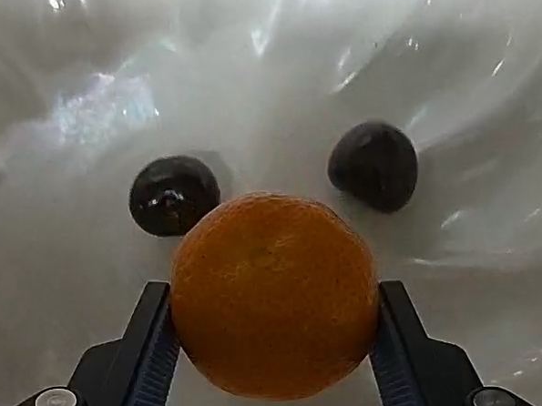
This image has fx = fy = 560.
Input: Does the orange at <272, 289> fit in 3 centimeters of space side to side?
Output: no
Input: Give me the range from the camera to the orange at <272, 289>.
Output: roughly 10.4 centimeters
